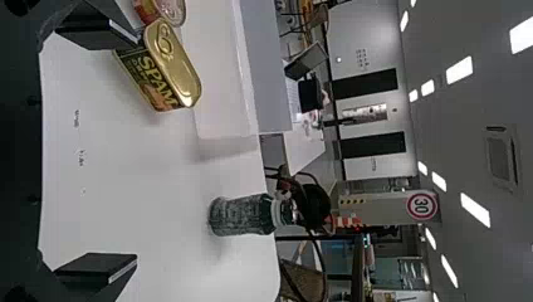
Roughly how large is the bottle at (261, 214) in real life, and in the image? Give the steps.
True size ~ 13.5 cm
Edges: (209, 216), (294, 213)
Size in pixels = sqrt((294 - 209)**2 + (216 - 213)**2) = 85 px
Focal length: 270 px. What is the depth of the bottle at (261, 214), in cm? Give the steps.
Distance from the camera = focal length * true size / size in pixels = 270 * 13.5 / 85 = 42.9 cm
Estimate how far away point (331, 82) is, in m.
7.246
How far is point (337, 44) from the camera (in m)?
7.084
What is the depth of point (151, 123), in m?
0.337
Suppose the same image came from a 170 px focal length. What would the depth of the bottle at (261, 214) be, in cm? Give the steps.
Distance from the camera = focal length * true size / size in pixels = 170 * 13.5 / 85 = 27.0 cm
